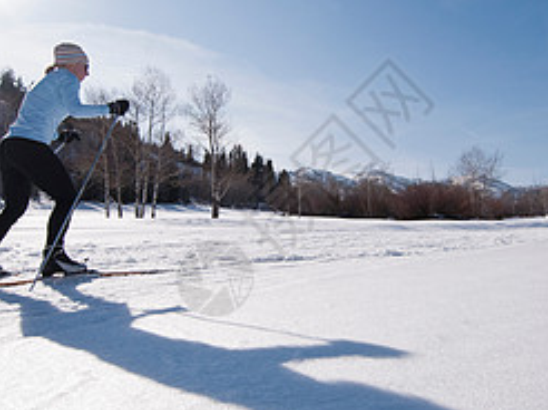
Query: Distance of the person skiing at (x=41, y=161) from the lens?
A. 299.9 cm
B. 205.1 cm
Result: A
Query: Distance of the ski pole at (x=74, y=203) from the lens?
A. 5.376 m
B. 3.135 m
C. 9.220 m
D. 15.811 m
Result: B
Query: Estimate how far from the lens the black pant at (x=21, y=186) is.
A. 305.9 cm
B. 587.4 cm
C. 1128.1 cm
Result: A
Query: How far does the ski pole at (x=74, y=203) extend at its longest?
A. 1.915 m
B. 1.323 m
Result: B
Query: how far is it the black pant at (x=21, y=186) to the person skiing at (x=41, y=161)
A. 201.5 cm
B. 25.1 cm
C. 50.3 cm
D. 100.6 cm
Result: B
